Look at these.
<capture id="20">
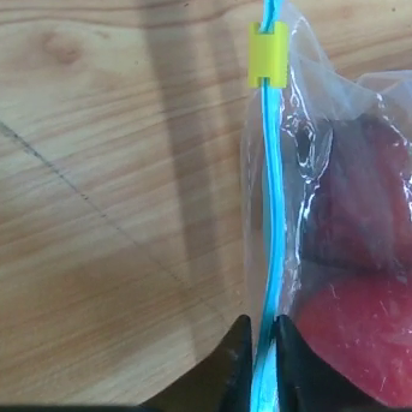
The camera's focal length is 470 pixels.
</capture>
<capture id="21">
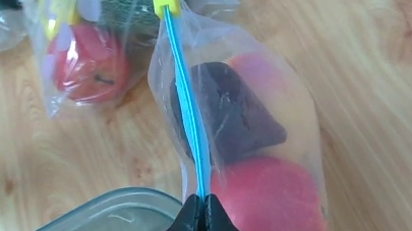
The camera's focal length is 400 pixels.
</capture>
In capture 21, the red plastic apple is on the left.
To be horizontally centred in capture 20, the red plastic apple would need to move left.
